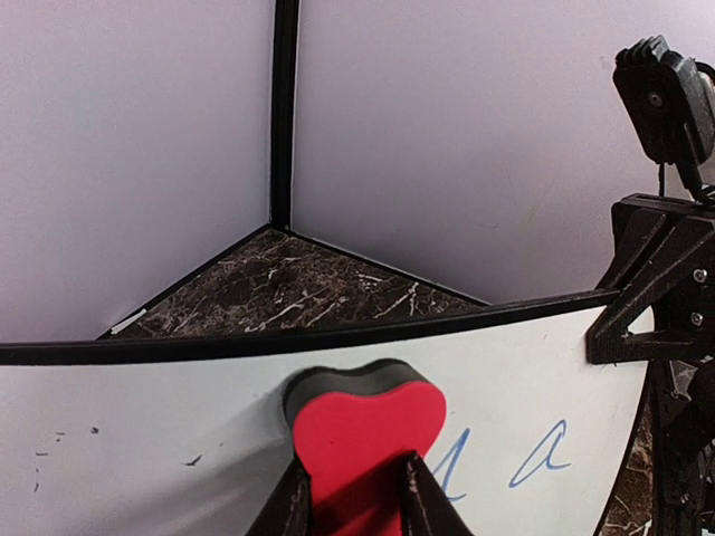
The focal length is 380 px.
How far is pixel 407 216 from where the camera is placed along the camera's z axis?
642mm

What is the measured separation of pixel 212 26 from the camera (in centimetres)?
45.4

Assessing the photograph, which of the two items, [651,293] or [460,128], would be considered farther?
[460,128]

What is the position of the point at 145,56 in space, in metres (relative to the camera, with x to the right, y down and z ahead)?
(-0.254, -0.269, 0.385)

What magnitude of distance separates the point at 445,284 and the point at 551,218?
22.4 centimetres

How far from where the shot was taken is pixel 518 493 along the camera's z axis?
0.428ft

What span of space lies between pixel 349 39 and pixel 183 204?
14.52 inches

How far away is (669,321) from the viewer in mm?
134

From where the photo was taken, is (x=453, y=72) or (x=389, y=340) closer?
(x=389, y=340)

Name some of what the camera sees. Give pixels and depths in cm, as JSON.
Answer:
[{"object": "eraser", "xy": [366, 436], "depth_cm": 8.4}]

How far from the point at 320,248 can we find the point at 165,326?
0.297m

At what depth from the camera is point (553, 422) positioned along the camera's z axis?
0.128 meters

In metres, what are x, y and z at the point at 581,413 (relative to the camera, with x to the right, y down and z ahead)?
(0.097, 0.060, 0.131)

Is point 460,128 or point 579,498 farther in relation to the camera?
point 460,128

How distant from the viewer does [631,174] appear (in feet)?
1.385

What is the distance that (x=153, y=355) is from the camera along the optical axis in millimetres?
91

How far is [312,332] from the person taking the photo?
0.102m

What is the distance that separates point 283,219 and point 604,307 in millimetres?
690
